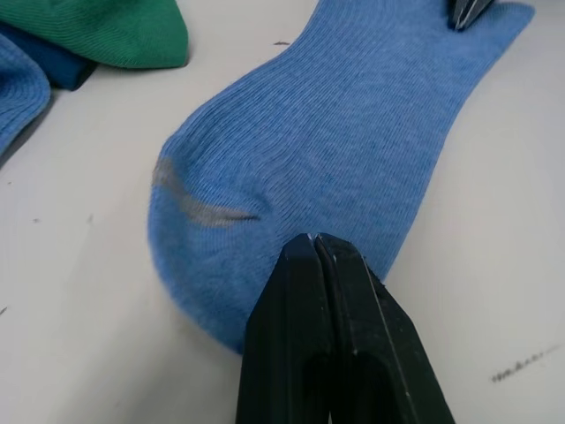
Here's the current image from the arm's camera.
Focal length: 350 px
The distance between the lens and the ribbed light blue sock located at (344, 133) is one hundred twenty millimetres.
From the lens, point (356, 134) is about one hundred twenty millimetres away.
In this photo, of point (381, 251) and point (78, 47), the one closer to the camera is point (381, 251).
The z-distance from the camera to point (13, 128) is one hundred twenty-five millimetres.
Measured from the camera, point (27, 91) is one hundred thirty-five millimetres away.
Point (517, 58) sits one hundred fifty-three millimetres from the camera.
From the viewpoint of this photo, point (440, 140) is one hundred twenty-two millimetres away.
